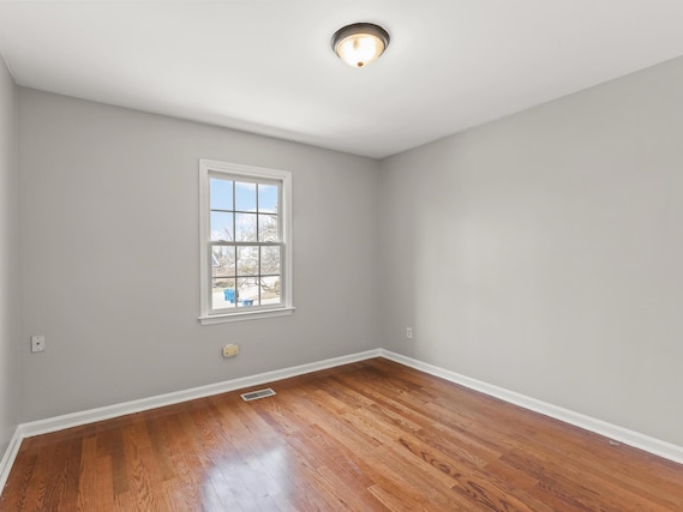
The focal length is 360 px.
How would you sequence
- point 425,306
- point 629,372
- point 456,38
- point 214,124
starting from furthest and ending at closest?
1. point 425,306
2. point 214,124
3. point 629,372
4. point 456,38

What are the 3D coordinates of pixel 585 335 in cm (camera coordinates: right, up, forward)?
(182, -59, 276)

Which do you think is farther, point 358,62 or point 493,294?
point 493,294

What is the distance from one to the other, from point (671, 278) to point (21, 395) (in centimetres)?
448

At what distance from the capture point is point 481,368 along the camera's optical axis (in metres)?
3.46

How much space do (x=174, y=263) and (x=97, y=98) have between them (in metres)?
1.41

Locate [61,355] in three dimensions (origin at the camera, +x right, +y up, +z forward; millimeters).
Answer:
(-2110, -750, 2666)

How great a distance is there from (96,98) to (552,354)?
4130mm

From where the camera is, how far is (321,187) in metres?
4.12

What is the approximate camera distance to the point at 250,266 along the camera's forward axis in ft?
12.1

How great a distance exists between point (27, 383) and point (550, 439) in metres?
3.74

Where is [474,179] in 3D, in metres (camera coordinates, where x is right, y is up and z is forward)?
(1.28, 0.74, 3.53)

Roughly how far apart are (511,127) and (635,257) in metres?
1.43

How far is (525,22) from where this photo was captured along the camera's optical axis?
1.97 meters

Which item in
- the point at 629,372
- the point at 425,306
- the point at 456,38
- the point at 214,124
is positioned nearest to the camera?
the point at 456,38

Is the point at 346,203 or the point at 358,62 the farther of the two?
the point at 346,203

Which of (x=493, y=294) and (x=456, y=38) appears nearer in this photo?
(x=456, y=38)

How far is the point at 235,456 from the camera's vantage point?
7.62 feet

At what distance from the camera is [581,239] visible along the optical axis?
109 inches

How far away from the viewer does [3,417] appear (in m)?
2.10

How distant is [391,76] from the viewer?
2.53 meters

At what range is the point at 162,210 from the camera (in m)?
3.10

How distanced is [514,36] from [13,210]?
338cm
